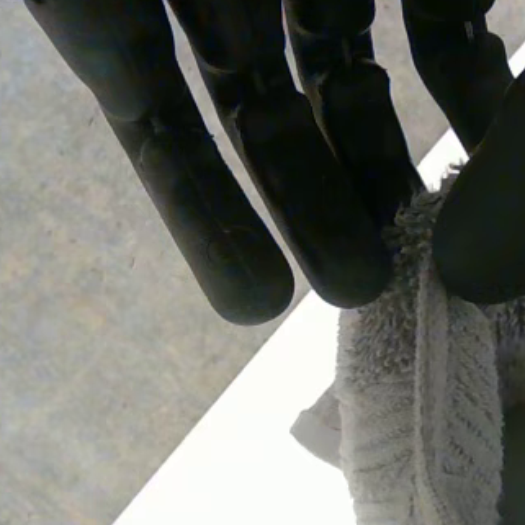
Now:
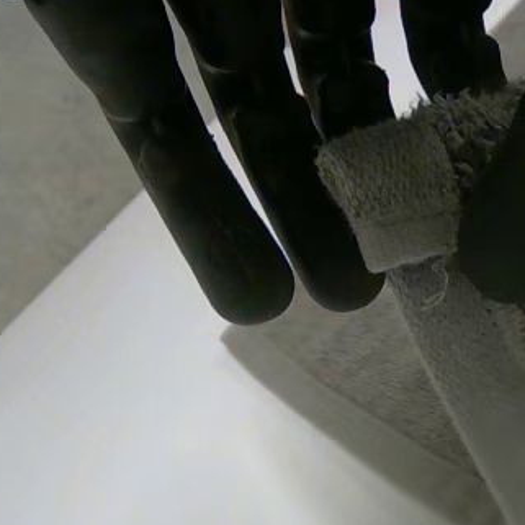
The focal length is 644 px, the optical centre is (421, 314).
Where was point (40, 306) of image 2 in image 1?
[171, 466]
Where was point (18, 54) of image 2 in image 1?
[151, 232]
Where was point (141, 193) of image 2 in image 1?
[264, 346]
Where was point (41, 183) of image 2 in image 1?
[173, 346]
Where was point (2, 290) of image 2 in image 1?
[140, 451]
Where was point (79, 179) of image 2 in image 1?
[206, 338]
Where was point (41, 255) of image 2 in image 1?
[174, 415]
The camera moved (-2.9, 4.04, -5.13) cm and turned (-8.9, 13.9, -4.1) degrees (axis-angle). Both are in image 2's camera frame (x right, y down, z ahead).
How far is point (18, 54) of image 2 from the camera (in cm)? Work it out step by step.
Same point in image 1: (151, 232)
Lens distortion: too large to triangulate
Depth by eye ≈ 57.0 cm
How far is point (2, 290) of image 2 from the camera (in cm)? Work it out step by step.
Same point in image 1: (140, 451)
Lens distortion: too large to triangulate
Depth by eye ≈ 62.0 cm
